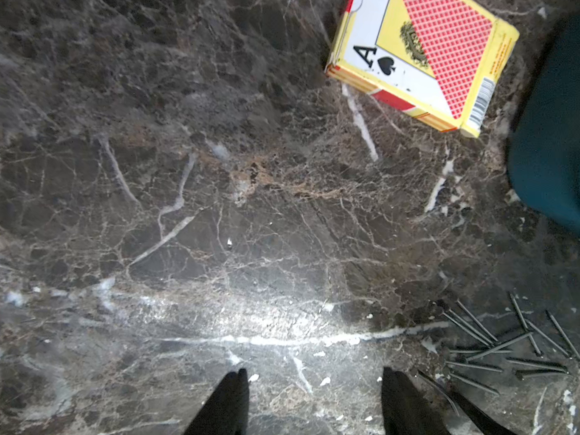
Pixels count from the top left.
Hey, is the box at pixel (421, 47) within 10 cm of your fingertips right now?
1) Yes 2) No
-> 2) No
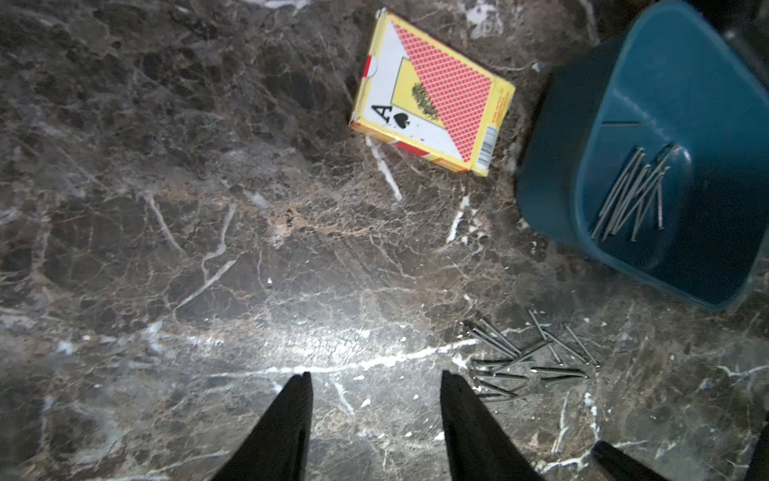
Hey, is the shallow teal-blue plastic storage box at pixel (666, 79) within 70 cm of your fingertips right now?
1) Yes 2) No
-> 1) Yes
